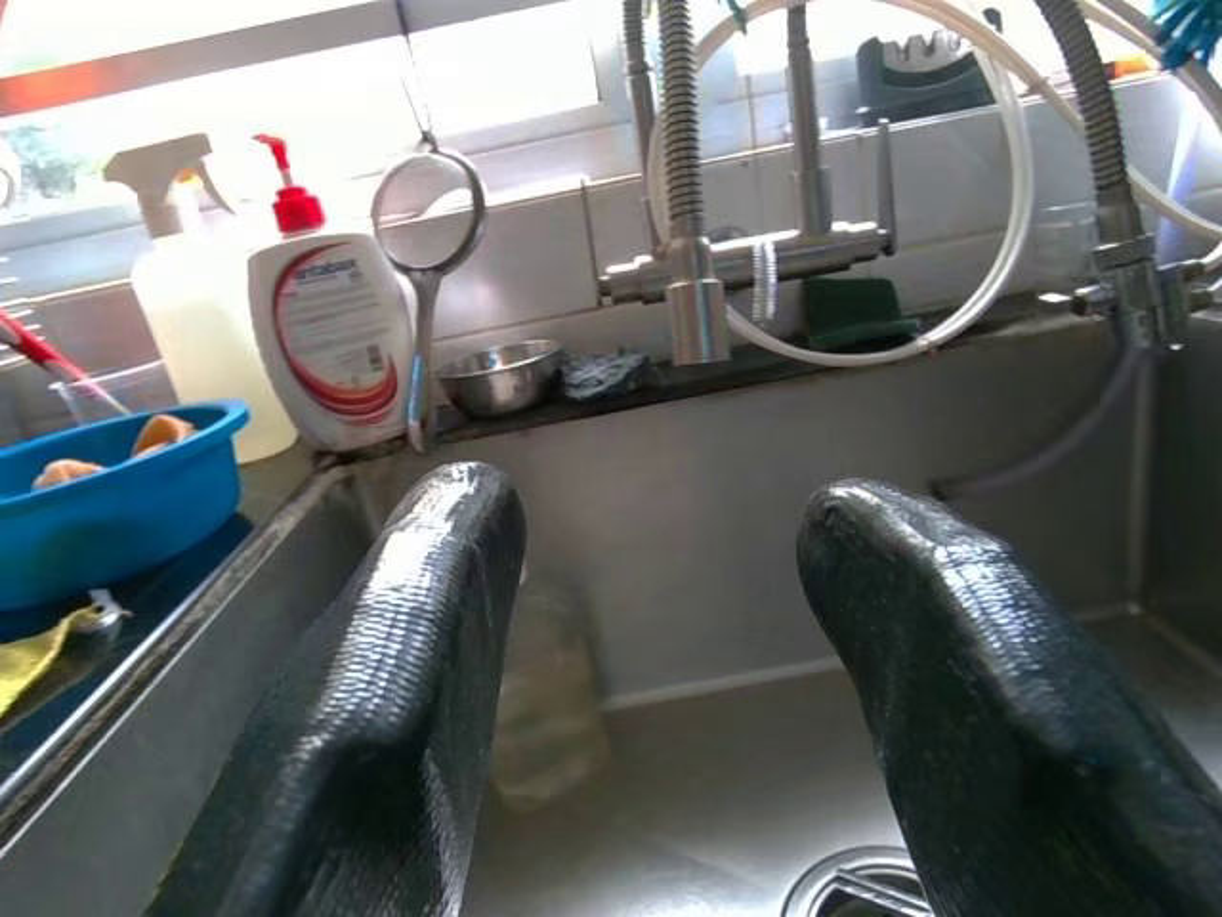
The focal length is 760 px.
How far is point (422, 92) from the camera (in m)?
0.503
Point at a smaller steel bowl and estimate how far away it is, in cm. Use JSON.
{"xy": [503, 381], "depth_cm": 48.6}
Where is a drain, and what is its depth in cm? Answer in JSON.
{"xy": [863, 879], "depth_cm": 40.6}
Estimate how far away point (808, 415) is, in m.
0.502
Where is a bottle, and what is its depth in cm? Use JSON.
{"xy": [329, 297], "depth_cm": 46.7}
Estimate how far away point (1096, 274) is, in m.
0.360
